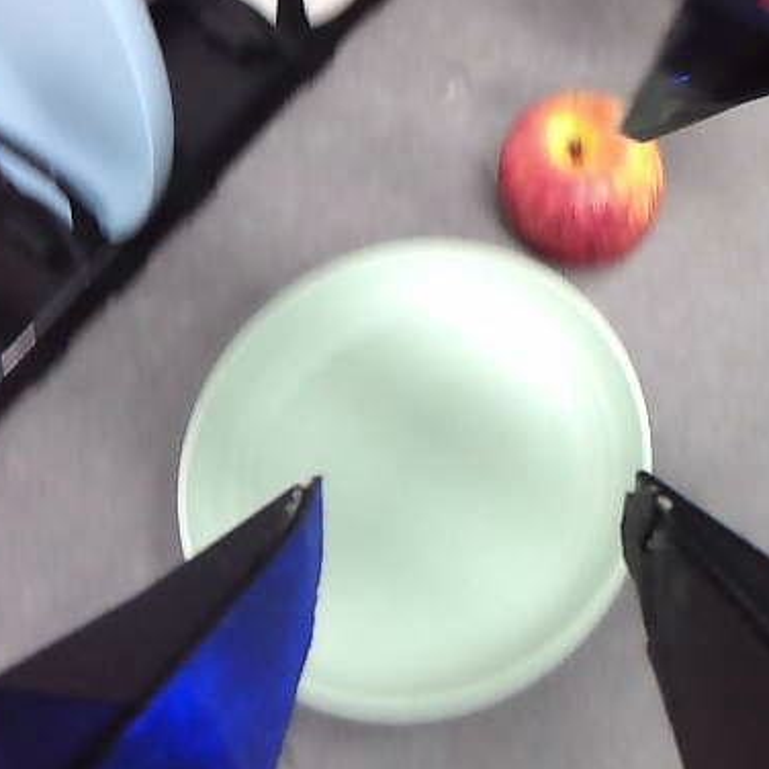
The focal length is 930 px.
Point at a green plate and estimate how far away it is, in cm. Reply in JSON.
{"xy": [459, 397], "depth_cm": 41.4}
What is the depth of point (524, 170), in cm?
39.0
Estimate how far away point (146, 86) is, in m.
0.38
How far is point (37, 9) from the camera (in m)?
0.44
